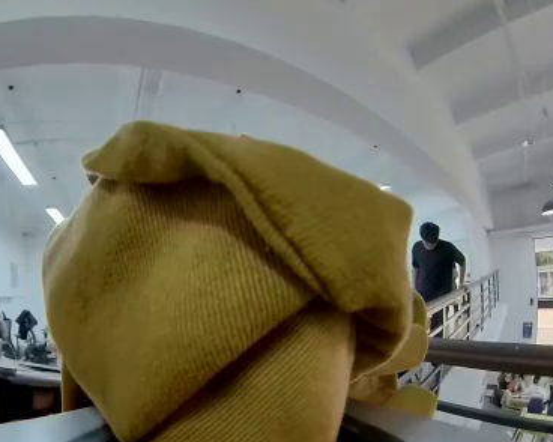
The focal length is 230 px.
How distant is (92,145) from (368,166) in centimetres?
485.9

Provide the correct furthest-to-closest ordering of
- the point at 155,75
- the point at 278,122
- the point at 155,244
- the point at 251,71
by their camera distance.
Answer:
the point at 278,122 > the point at 155,75 > the point at 251,71 > the point at 155,244

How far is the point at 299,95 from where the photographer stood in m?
1.060

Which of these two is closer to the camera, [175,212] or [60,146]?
[175,212]

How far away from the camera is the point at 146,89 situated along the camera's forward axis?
205.7cm

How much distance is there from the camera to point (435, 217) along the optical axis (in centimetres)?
440.7

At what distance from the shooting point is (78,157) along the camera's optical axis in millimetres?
2559

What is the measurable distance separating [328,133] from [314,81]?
2.934 m

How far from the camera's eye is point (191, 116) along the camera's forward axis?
2827mm

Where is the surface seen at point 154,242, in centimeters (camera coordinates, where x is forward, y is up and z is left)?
(6.1, -0.5, 3.6)

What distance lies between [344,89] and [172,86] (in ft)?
6.759

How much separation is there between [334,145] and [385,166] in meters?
1.348

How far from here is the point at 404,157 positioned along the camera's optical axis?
1731 mm

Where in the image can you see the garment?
(221, 313)

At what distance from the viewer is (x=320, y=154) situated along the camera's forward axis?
430.4 cm

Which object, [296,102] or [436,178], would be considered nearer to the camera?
[296,102]

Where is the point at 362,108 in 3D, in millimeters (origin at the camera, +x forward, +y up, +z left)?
(1193, 605, -463)

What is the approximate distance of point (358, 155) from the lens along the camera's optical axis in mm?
4520
